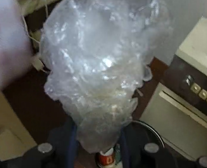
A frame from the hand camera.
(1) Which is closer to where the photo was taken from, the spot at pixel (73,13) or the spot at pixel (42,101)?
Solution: the spot at pixel (73,13)
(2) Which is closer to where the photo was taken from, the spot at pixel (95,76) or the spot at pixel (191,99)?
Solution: the spot at pixel (95,76)
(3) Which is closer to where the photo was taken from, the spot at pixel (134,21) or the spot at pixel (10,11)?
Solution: the spot at pixel (134,21)
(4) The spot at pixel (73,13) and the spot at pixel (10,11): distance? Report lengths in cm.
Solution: 5.9 cm
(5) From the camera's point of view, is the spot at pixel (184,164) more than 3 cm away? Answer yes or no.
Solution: yes
